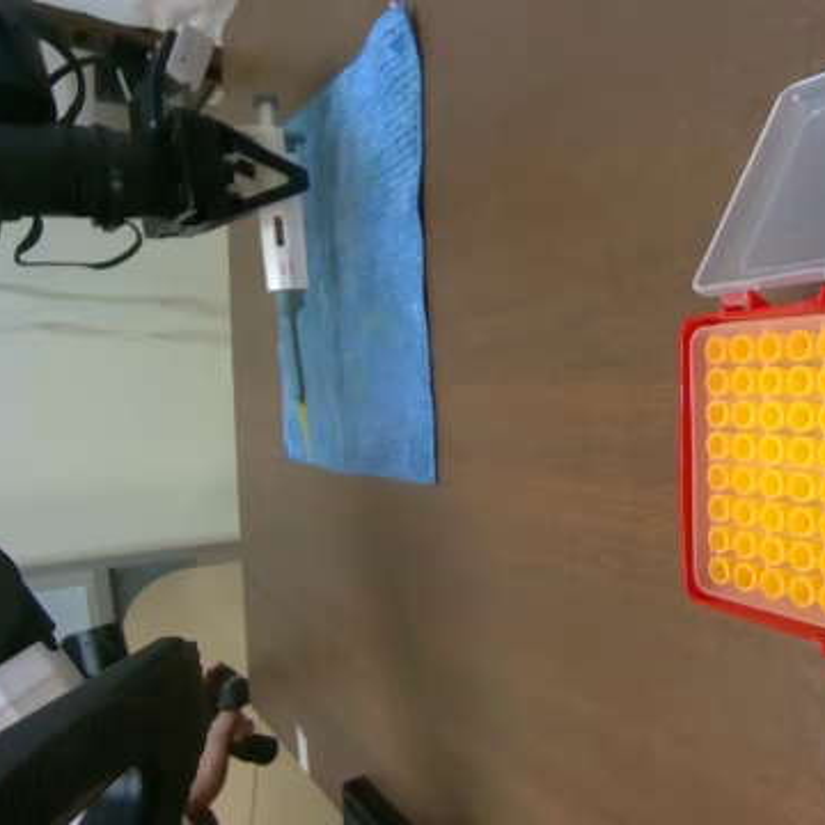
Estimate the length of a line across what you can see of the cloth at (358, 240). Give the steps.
True span ≈ 30.6 cm
Edges: (358, 56), (358, 473)
Span in the image = 473 - 56 = 417 px
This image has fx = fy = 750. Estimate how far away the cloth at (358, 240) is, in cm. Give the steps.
Distance from the camera = focal length × true span / span in the image = 750 × 30.6 / 417 = 55.0 cm
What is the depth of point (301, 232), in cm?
58.7
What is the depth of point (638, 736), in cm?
33.4
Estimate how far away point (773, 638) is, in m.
0.270
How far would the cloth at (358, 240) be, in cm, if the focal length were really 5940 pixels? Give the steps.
Distance from the camera = focal length × true span / span in the image = 5940 × 30.6 / 417 = 435.9 cm
